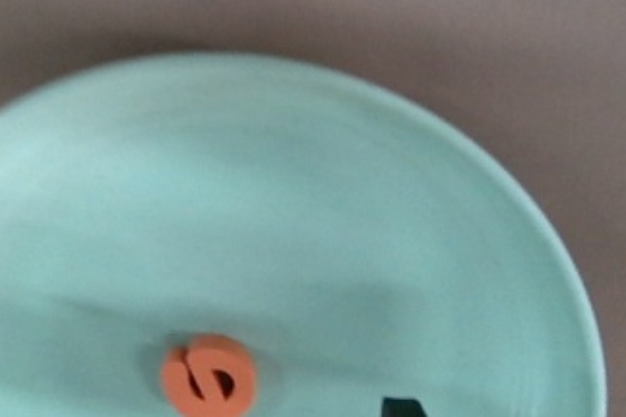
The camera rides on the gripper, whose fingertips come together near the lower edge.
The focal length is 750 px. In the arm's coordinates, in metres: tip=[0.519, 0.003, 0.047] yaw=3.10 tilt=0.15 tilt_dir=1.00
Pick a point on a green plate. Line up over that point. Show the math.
Green plate: pixel (367, 179)
Where the gripper would land: (190, 308)
Offset right in the image ~ 0.048 m
Offset up in the image ~ 0.040 m
Image right, in the arm's axes = (cos(yaw), sin(yaw)) = (cos(3.10), sin(3.10)) = (-0.999, 0.042)
Image up, in the arm's axes = (-sin(yaw), cos(yaw)) = (-0.042, -0.999)
Move = offset right * image right + offset up * image up = 0.048 * (-0.999, 0.042) + 0.040 * (-0.042, -0.999) = (-0.050, -0.038) m
Target = tip + move = (0.519, 0.003) + (-0.050, -0.038) = (0.469, -0.035) m
Length of the move = sqrt((-0.050)**2 + (-0.038)**2) = 0.063 m
Lined up before the move (within 0.02 m)? 0.063 >= 0.02, so no
